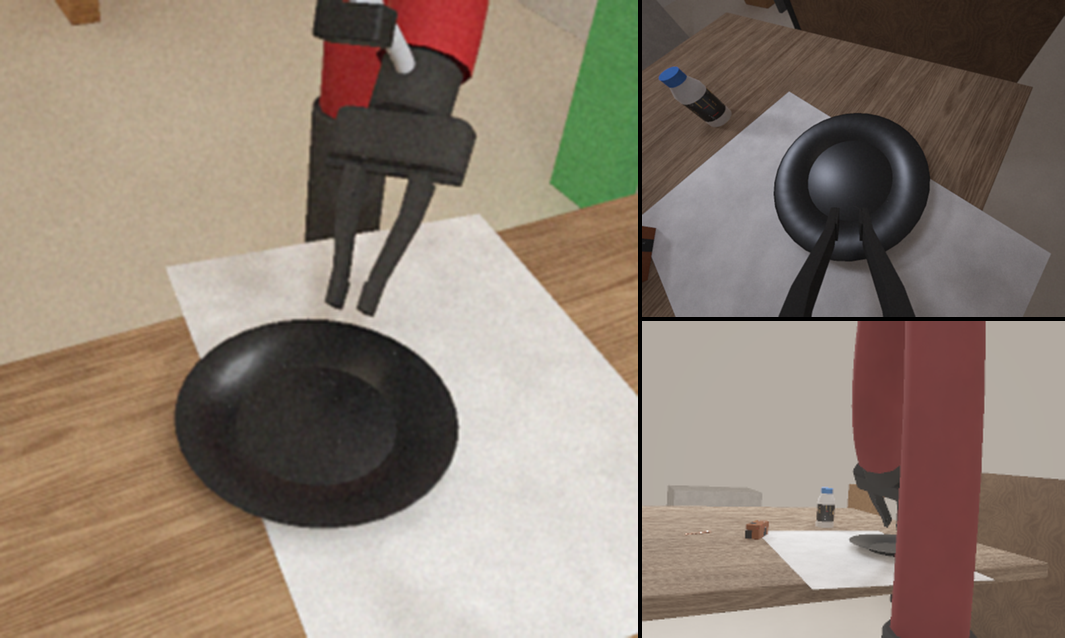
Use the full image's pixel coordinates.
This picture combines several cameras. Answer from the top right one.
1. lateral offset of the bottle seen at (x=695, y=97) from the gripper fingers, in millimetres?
left 240
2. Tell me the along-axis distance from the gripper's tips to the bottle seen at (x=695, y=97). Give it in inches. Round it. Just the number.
7
